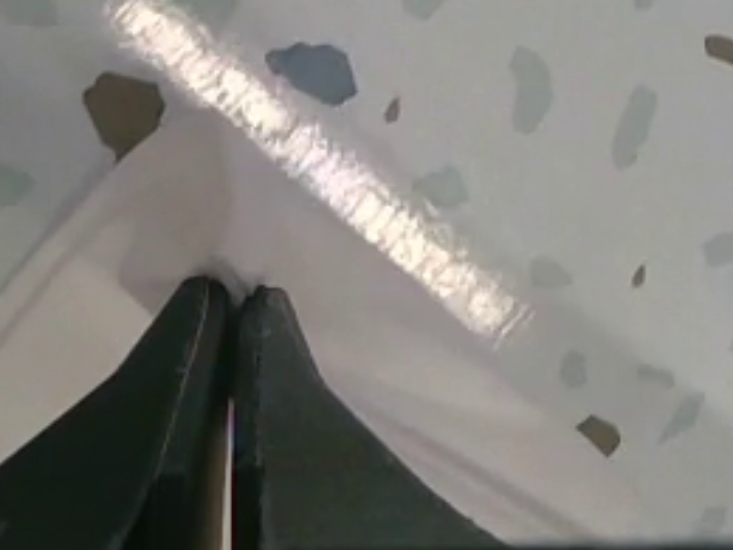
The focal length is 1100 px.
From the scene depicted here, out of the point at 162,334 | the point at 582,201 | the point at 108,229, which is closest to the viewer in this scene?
the point at 162,334

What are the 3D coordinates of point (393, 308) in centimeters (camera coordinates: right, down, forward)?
(0.5, 0.7, 23.8)

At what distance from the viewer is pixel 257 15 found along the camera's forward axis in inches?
8.27

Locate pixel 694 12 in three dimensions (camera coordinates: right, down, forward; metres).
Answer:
(0.072, -0.058, 0.242)

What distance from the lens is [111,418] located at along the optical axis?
0.097m

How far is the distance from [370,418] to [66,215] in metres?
0.079

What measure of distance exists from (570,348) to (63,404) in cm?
11.2

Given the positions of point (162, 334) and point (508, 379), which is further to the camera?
point (508, 379)

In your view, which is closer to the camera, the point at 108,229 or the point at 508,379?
the point at 108,229

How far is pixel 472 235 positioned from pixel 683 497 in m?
0.089

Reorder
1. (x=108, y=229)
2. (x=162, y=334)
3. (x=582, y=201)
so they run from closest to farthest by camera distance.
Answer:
1. (x=162, y=334)
2. (x=108, y=229)
3. (x=582, y=201)

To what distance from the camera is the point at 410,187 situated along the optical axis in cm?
23.1

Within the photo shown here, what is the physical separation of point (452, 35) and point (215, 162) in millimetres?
55

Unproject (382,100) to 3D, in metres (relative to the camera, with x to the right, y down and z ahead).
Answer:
(0.003, -0.036, 0.223)

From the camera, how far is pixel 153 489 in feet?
0.273

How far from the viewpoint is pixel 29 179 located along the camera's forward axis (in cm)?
20.5

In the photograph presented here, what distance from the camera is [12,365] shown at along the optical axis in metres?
0.215

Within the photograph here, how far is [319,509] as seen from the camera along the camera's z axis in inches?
3.14

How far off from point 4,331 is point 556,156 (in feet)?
0.395

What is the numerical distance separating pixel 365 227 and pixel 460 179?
0.023m

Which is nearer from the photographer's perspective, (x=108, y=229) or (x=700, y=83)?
(x=108, y=229)

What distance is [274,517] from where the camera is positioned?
77mm

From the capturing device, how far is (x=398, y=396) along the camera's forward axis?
0.802ft
